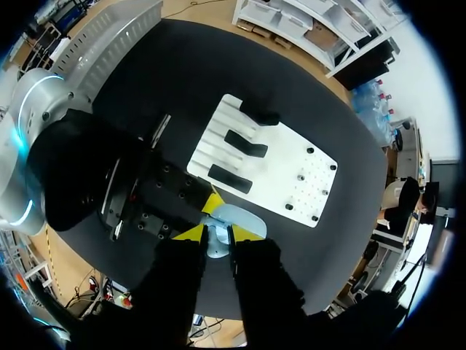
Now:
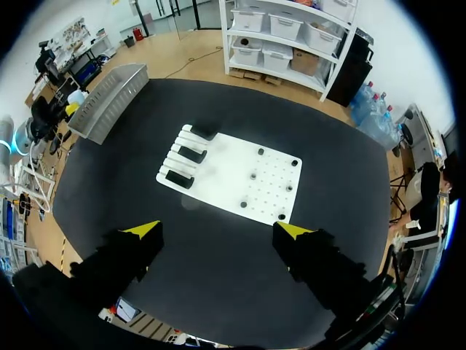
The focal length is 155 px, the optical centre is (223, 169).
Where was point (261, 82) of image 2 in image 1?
[270, 40]
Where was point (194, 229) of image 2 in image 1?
hidden
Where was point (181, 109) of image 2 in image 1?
[216, 69]
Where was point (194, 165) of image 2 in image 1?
[239, 155]
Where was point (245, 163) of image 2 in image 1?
[294, 161]
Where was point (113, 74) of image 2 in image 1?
[108, 11]
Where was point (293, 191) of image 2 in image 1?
[326, 194]
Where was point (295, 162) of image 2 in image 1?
[334, 166]
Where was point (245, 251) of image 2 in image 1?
[279, 247]
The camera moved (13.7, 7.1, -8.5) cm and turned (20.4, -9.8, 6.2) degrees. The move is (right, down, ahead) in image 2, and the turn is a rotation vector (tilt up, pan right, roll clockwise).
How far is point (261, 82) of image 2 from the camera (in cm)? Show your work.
Match in image 1: (270, 40)
Lens distortion: too large to triangulate
Depth ≈ 148.0 cm
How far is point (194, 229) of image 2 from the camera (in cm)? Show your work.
Match in image 1: hidden, so can't triangulate
Depth ≈ 28.8 cm
